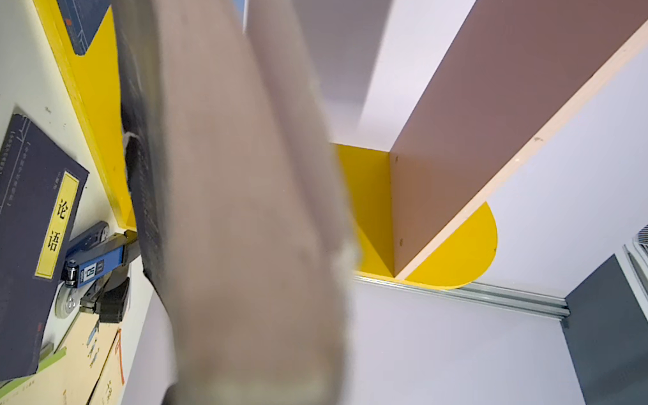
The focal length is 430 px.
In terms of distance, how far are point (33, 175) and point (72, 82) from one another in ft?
0.315

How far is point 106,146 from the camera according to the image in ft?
1.529

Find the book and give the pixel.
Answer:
[228,164]

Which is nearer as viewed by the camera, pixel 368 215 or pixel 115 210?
pixel 115 210

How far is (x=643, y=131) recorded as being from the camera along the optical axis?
2.679ft

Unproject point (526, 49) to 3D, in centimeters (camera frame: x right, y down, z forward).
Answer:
(16.0, -12.2, 40.7)

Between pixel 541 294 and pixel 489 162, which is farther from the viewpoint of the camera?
pixel 541 294

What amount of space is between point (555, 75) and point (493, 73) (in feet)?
0.298

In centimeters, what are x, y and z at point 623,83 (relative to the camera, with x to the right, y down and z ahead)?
(41.1, -16.7, 74.7)

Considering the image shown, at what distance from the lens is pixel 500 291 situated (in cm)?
115.3

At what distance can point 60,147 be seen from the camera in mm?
371

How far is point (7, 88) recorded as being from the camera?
267mm

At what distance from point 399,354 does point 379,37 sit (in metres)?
0.631

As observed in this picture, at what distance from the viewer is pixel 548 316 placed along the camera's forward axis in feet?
3.768

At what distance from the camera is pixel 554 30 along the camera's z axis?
37.5 centimetres

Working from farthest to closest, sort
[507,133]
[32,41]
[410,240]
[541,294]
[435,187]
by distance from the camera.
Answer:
1. [541,294]
2. [410,240]
3. [435,187]
4. [507,133]
5. [32,41]

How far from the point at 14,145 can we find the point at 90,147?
164 mm

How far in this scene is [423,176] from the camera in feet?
1.949
